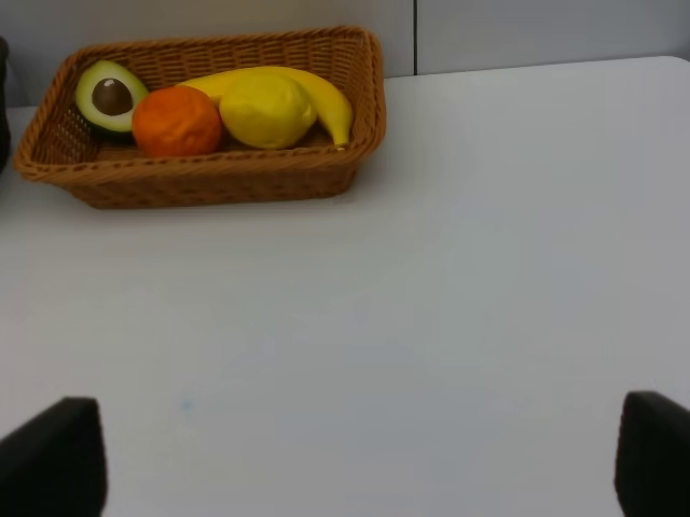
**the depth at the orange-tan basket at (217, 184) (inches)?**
around 20.7 inches

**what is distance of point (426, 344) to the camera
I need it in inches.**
around 17.5 inches

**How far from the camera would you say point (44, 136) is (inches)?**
around 21.5 inches

